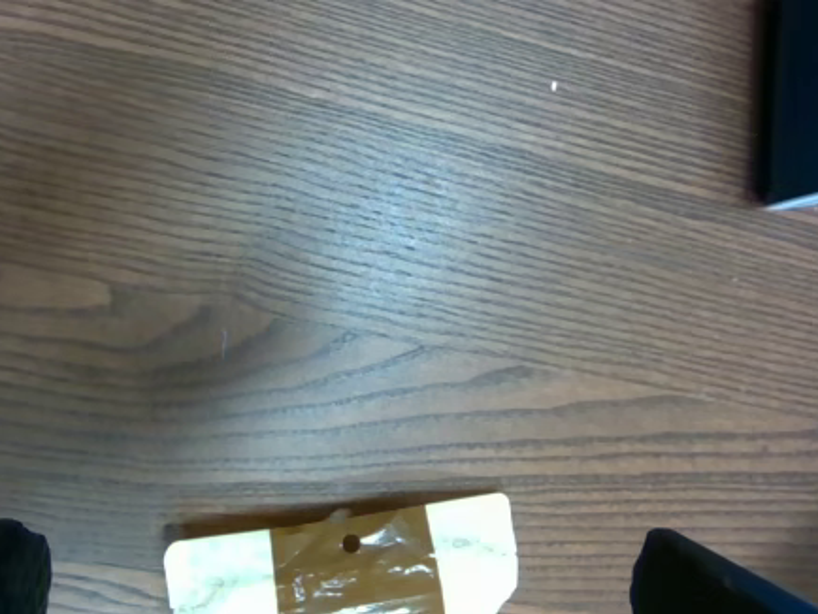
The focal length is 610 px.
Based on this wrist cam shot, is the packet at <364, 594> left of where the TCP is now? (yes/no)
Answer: No
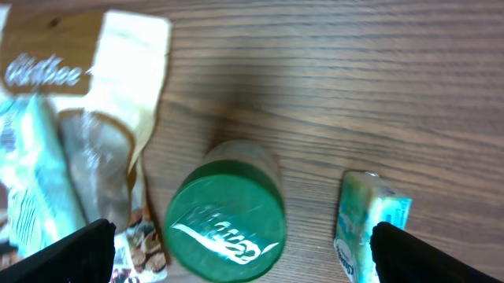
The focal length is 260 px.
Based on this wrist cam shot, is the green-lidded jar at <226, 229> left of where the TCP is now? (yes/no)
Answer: Yes
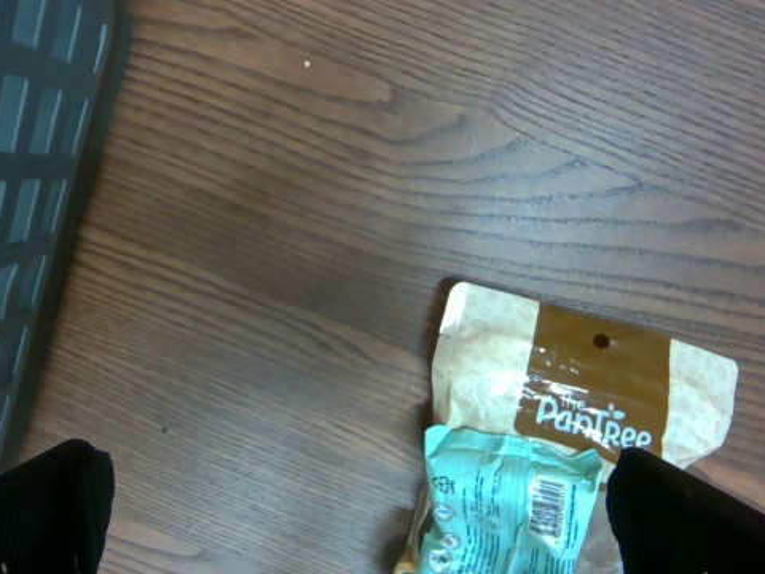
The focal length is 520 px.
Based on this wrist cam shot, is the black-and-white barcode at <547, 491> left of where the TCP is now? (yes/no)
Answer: No
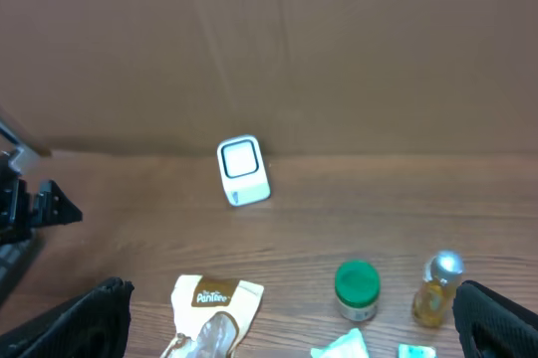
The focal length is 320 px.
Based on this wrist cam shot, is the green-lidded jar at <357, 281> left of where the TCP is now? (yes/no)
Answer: No
